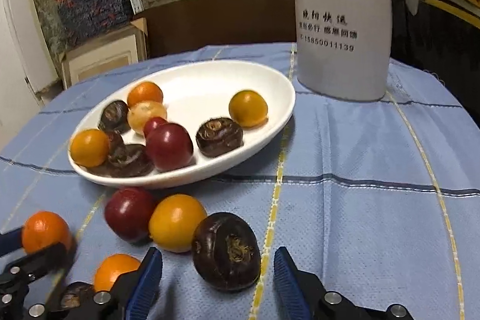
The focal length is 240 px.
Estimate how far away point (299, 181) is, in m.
0.18
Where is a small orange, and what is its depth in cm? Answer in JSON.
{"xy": [115, 265], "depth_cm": 12.3}
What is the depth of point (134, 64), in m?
0.54
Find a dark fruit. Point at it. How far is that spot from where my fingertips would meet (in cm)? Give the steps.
Where the fingertips would meet: pixel (220, 257), depth ≈ 12.9 cm
Dark fruit: pixel (224, 244), depth ≈ 12.4 cm
Ahead = object depth - fingertip depth = 12.4 - 12.9 = -0.5 cm
Right of the fingertips ≈ 0.2 cm
Down from the fingertips ≈ -0.8 cm
Total distance = sqrt(ahead^2 + right^2 + down^2) = sqrt((-0.5)^2 + 0.2^2 + (-0.8)^2) = 1.0 cm
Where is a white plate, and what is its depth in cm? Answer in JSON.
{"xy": [199, 92], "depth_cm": 31.0}
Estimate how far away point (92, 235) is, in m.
0.18
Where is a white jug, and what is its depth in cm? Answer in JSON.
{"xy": [333, 3], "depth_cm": 18.0}
